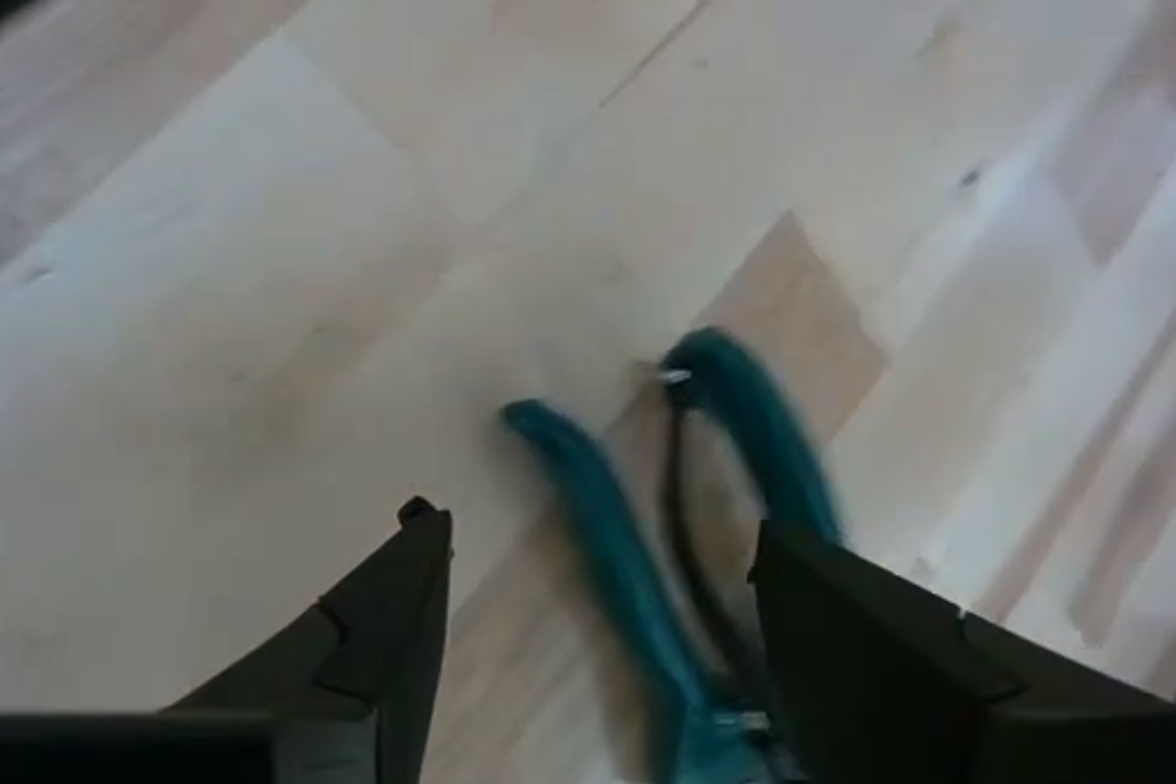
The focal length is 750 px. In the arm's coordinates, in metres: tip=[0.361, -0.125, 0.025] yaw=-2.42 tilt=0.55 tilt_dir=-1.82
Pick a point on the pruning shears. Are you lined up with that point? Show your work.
Pruning shears: pixel (685, 560)
Going straight down, the gripper lands at: (534, 517)
Offset right in the picture ~ 0.032 m
Offset up in the picture ~ -0.011 m
Picture right, in the arm's axes = (cos(yaw), sin(yaw)) = (cos(-2.42), sin(-2.42)) = (-0.751, -0.661)
Picture up, in the arm's axes = (-sin(yaw), cos(yaw)) = (0.661, -0.751)
Move = offset right * picture right + offset up * picture up = 0.032 * (-0.751, -0.661) + (-0.011) * (0.661, -0.751) = (-0.031, -0.013) m
Goal = tip + move = (0.361, -0.125) + (-0.031, -0.013) = (0.330, -0.138) m
Distance to move = sqrt((-0.031)**2 + (-0.013)**2) = 0.034 m
Lined up (within 0.02 m)? 0.034 >= 0.02, so no
